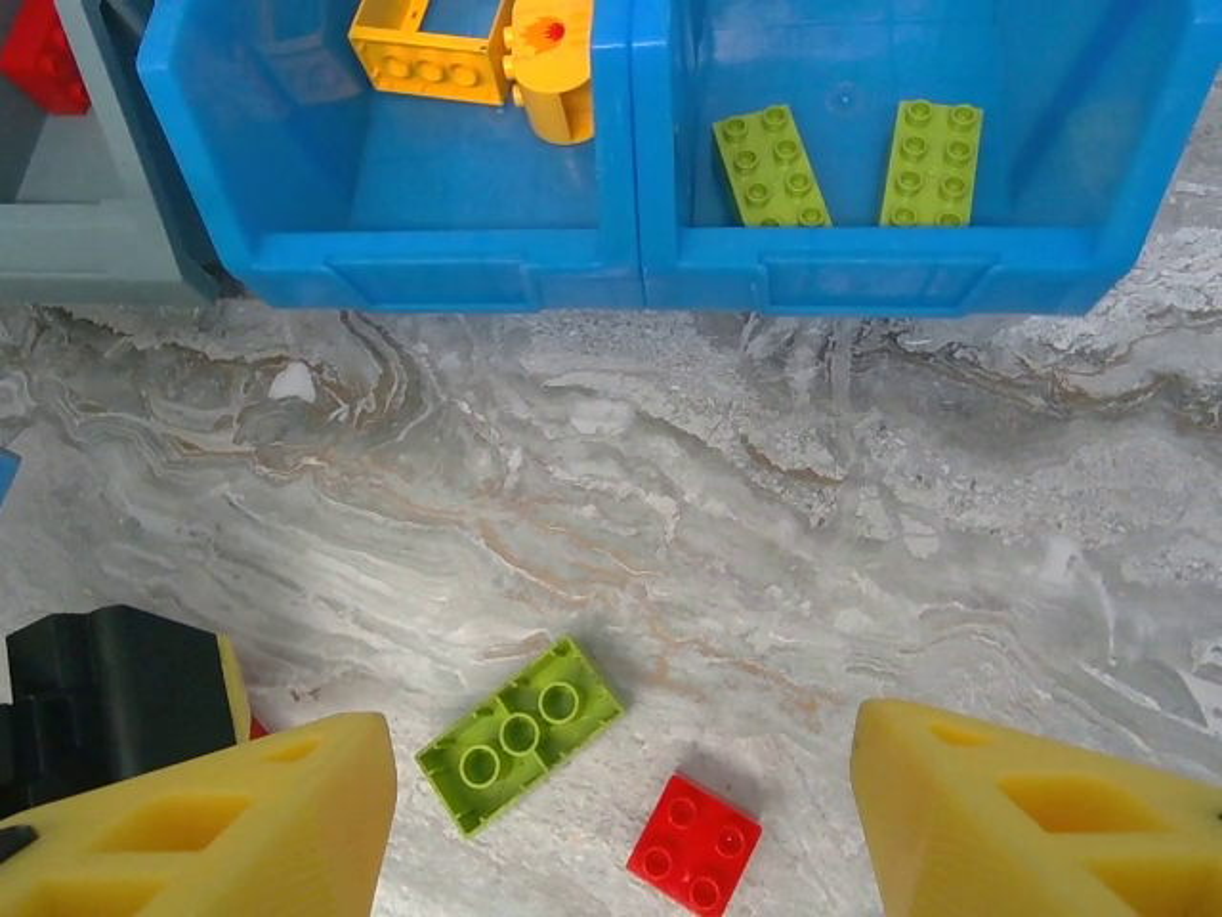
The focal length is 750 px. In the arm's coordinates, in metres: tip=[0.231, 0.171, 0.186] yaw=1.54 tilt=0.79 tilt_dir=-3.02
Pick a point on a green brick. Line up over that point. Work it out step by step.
Green brick: at (558, 705)
Where the gripper would land: (696, 729)
Offset right in the picture ≈ -0.043 m
Offset up in the picture ≈ 0.008 m
Picture right, in the arm's axes = (cos(yaw), sin(yaw)) = (cos(1.54), sin(1.54)) = (0.031, 1.000)
Picture up, in the arm's axes = (-sin(yaw), cos(yaw)) = (-1.000, 0.031)
Move = offset right × picture right + offset up × picture up = -0.043 × (0.031, 1.000) + 0.008 × (-1.000, 0.031) = (-0.009, -0.043) m
Target = tip + move = (0.231, 0.171) + (-0.009, -0.043) = (0.222, 0.128) m
Distance to move = √((-0.009)² + (-0.043)²) = 0.044 m
Already lined up (within 0.02 m)? 0.044 ≥ 0.02, so no
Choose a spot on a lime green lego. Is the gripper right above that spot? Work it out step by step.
Lime green lego: at (936, 148)
Where the gripper would land: (696, 729)
Offset right in the picture ≈ 0.104 m
Offset up in the picture ≈ 0.206 m
Picture right, in the arm's axes = (cos(yaw), sin(yaw)) = (cos(1.54), sin(1.54)) = (0.031, 1.000)
Picture up, in the arm's axes = (-sin(yaw), cos(yaw)) = (-1.000, 0.031)
Move = offset right × picture right + offset up × picture up = 0.104 × (0.031, 1.000) + 0.206 × (-1.000, 0.031) = (-0.203, 0.110) m
Target = tip + move = (0.231, 0.171) + (-0.203, 0.110) = (0.028, 0.281) m
Distance to move = √((-0.203)² + 0.110²) = 0.231 m
Lined up (within 0.02 m)? 0.231 ≥ 0.02, so no
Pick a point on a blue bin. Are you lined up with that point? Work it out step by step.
Blue bin: at (1093, 86)
Where the gripper would land: (696, 729)
Offset right in the picture ≈ 0.135 m
Offset up in the picture ≈ 0.184 m
Picture right, in the arm's axes = (cos(yaw), sin(yaw)) = (cos(1.54), sin(1.54)) = (0.031, 1.000)
Picture up, in the arm's axes = (-sin(yaw), cos(yaw)) = (-1.000, 0.031)
Move = offset right × picture right + offset up × picture up = 0.135 × (0.031, 1.000) + 0.184 × (-1.000, 0.031) = (-0.180, 0.141) m
Target = tip + move = (0.231, 0.171) + (-0.180, 0.141) = (0.051, 0.312) m
Distance to move = √((-0.180)² + 0.141²) = 0.229 m
Lined up (within 0.02 m)? 0.229 ≥ 0.02, so no
